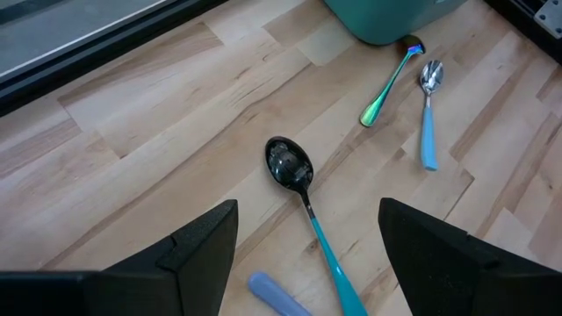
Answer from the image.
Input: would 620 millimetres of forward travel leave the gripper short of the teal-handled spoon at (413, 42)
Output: no
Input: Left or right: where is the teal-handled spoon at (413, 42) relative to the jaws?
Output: From what I can see, right.
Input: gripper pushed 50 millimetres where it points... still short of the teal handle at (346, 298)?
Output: yes
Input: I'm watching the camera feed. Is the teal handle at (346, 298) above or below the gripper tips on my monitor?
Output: In the shot, the teal handle at (346, 298) is below the gripper tips.
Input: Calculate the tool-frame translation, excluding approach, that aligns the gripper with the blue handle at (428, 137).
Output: It's 155 millimetres right and 31 millimetres down in the gripper's frame.
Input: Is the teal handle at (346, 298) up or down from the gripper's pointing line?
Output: You'd move down.
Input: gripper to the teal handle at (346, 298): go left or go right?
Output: Right.
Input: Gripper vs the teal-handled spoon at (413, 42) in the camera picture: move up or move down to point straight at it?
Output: Up, as the camera sees it.
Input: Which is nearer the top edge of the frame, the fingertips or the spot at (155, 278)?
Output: The fingertips are closer to the top edge than the spot at (155, 278).
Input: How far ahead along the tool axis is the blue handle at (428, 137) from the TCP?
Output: 218 millimetres along the approach axis.
